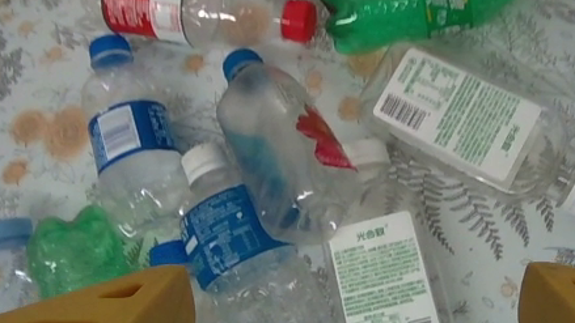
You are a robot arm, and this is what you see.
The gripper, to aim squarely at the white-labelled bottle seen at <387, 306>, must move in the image down.
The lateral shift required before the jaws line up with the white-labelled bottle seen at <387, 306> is 0.019 m right.
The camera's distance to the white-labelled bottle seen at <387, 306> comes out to 0.296 m.
